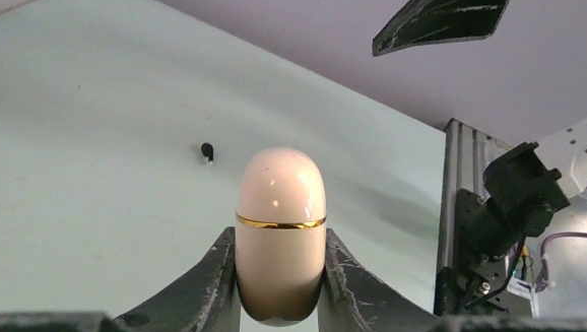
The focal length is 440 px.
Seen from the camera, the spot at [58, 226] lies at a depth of 42.0 centimetres.
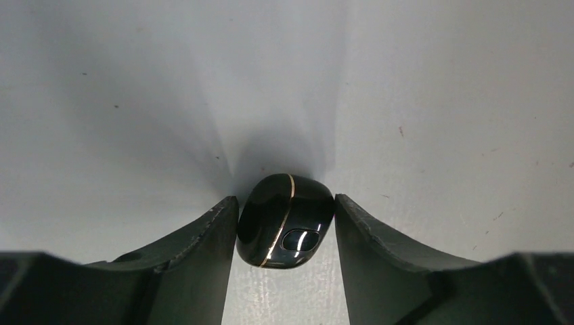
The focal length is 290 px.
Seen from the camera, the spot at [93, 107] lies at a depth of 11.4 centimetres.
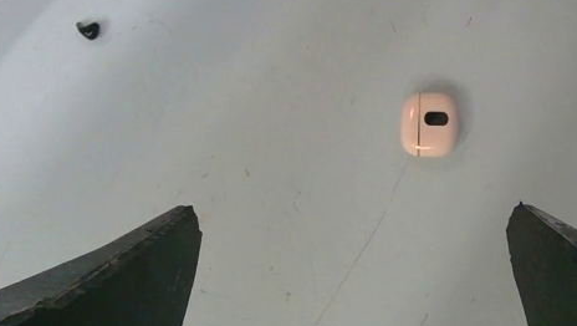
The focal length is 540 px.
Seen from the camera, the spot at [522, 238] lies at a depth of 13.2 centimetres.
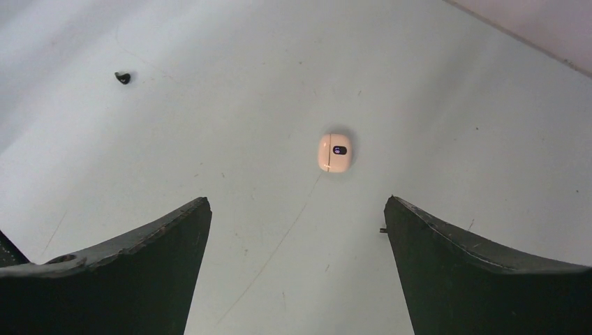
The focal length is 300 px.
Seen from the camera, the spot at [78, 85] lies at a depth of 46.8 centimetres.
